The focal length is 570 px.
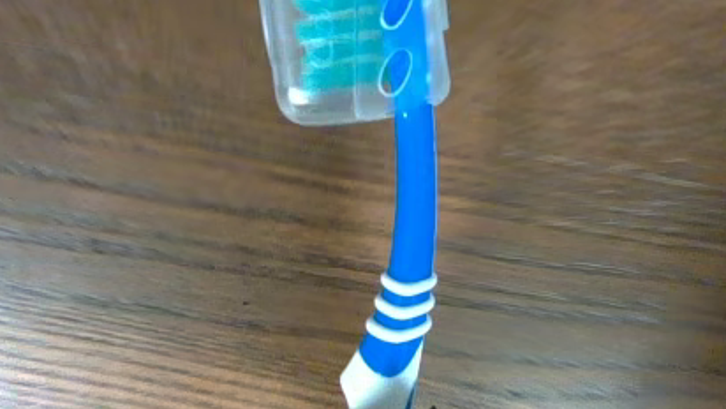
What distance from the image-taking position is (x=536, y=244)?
0.340 feet

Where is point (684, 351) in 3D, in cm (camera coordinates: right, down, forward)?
(6.3, 2.9, 10.7)

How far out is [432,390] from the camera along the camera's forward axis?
108mm

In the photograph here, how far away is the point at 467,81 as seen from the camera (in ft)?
0.326

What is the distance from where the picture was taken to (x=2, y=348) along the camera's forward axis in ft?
0.349

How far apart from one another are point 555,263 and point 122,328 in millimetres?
81

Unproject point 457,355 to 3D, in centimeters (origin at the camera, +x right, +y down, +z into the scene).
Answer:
(1.8, 2.9, 10.7)

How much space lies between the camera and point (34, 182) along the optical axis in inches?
4.02

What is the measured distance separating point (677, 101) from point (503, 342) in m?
0.053

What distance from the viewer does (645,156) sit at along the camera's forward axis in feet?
0.332

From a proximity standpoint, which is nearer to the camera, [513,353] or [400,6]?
[400,6]

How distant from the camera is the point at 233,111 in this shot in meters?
0.100

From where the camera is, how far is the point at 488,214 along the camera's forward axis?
103mm

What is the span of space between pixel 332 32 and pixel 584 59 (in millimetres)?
44

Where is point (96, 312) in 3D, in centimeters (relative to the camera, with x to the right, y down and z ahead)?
(-4.9, 2.0, 10.5)

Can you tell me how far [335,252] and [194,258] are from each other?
25 mm

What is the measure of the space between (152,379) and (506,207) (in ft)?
0.241

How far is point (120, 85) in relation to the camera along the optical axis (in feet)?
0.327

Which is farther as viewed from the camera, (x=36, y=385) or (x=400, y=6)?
(x=36, y=385)

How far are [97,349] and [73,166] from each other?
34 mm
